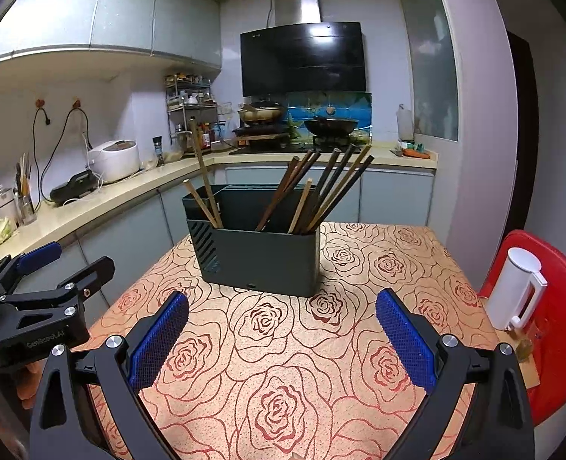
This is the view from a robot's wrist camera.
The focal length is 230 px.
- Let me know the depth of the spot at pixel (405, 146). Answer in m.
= 1.28
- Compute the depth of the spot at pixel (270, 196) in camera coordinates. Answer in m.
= 0.35
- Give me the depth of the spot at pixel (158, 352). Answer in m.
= 0.07
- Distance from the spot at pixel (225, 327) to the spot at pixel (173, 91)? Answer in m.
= 1.54
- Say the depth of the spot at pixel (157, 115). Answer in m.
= 1.21
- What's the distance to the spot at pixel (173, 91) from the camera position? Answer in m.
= 1.22
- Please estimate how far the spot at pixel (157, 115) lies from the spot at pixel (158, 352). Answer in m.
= 1.57
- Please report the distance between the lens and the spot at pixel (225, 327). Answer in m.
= 0.31
